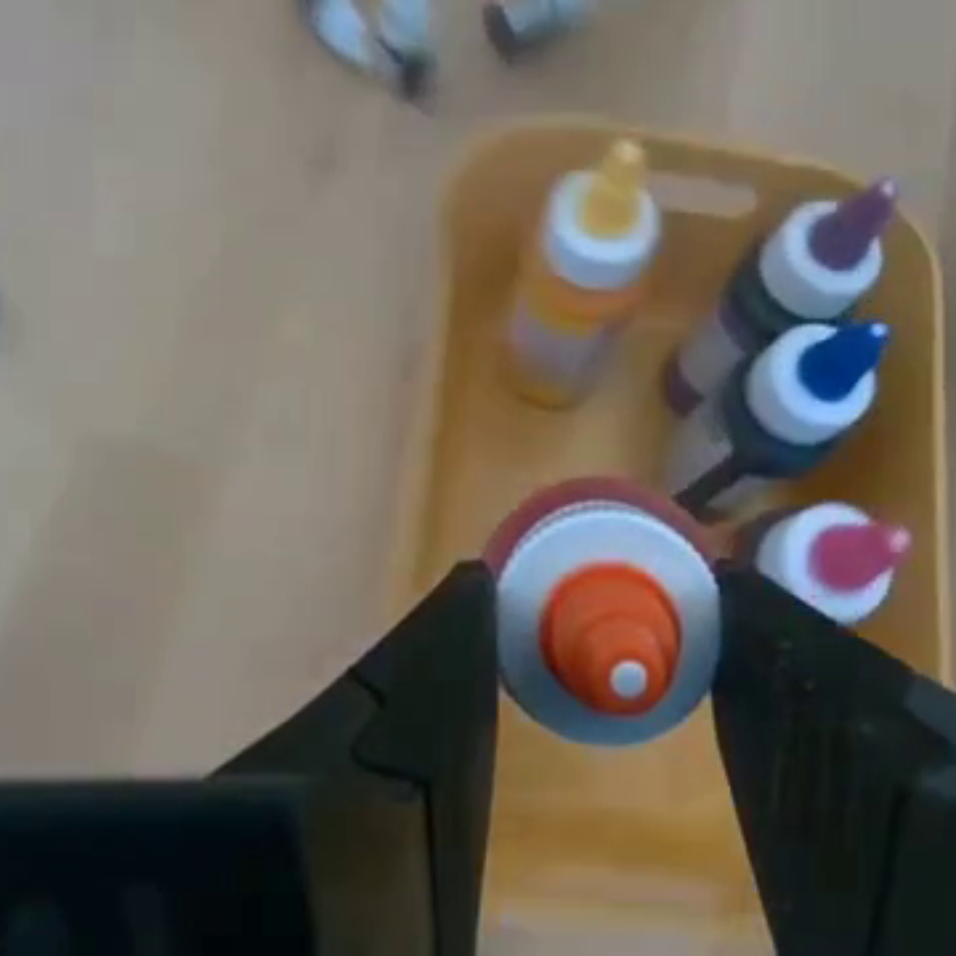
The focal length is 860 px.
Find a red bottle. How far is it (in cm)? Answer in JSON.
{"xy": [596, 620], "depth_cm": 9.1}
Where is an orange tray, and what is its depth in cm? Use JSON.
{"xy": [463, 240], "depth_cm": 27.2}
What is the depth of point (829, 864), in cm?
6.9
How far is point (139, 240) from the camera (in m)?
0.311
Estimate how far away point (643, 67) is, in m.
0.361
